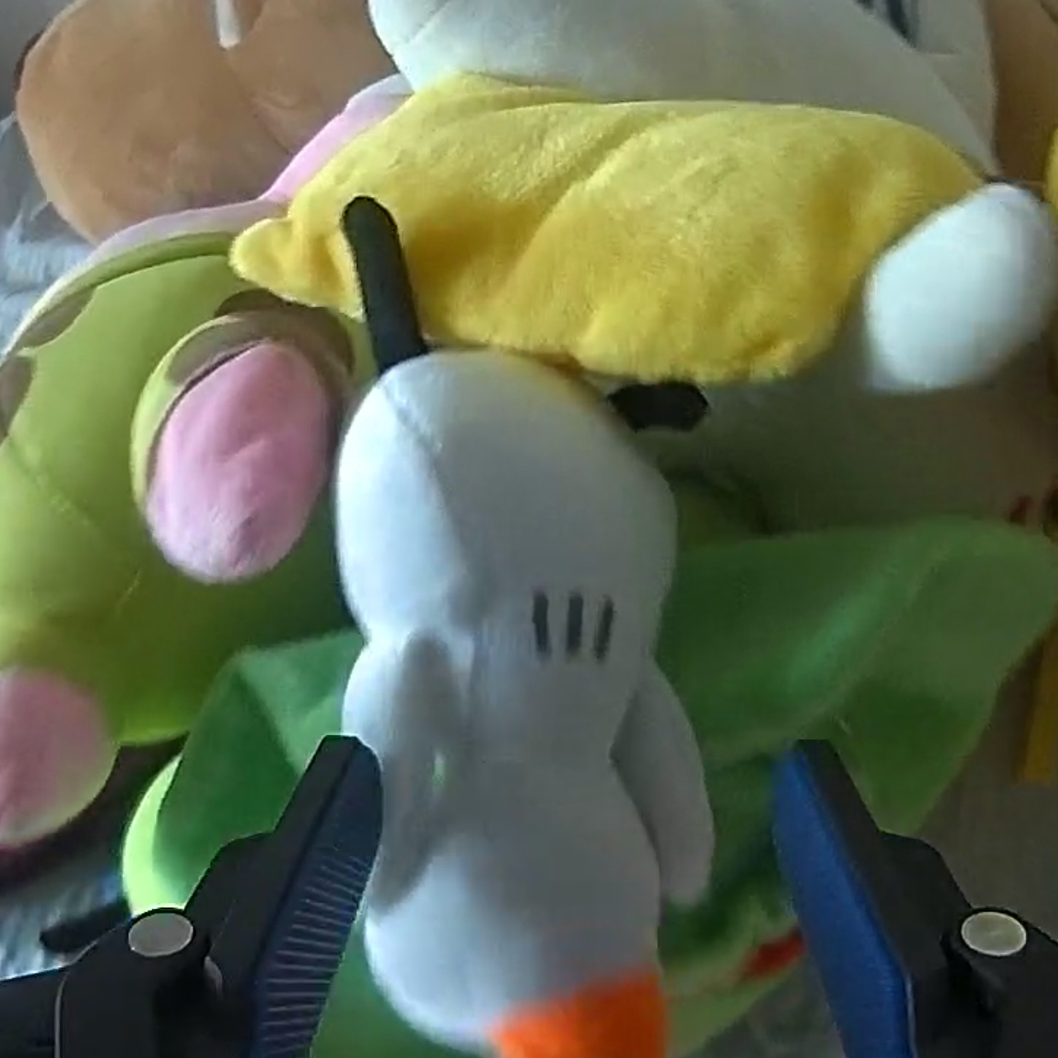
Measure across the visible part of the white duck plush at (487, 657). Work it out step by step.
Actual span: about 4.6 cm
Opposite edges: (354, 670), (653, 642)
Apparent span = sqrt((653 - 354)^2 + (670 - 642)^2) = 300 px
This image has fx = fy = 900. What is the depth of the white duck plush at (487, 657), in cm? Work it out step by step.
Depth = focal length * actual span / apparent span = 900 * 4.6 / 300 = 13.8 cm
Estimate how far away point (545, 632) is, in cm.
12.9
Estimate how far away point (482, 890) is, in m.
0.120
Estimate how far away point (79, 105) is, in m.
0.316
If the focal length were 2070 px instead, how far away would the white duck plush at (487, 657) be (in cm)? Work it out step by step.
Depth = focal length * actual span / apparent span = 2070 * 4.6 / 300 = 31.7 cm
